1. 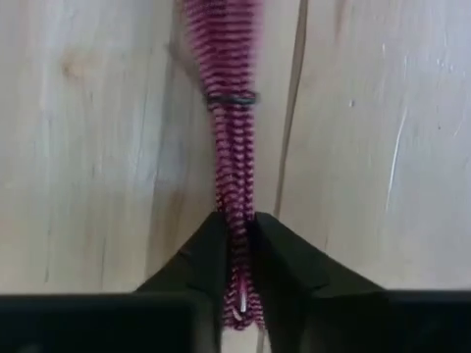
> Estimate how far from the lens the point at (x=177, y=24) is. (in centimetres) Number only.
10.9
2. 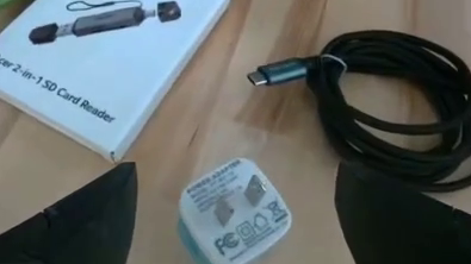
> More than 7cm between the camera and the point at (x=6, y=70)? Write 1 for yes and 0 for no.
1
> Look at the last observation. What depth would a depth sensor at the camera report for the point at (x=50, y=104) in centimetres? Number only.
16.9
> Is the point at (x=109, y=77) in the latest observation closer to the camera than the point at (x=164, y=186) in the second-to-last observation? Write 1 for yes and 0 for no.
0
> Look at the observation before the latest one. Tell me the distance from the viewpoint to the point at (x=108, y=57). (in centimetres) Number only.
10.8
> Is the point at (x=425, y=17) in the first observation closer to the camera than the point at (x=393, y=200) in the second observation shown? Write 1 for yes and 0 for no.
0
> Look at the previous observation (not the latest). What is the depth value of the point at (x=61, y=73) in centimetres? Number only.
10.7
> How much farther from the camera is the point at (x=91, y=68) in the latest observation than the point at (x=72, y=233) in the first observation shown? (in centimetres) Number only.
6.8
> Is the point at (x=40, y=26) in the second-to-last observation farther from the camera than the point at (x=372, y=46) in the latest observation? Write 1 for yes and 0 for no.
0
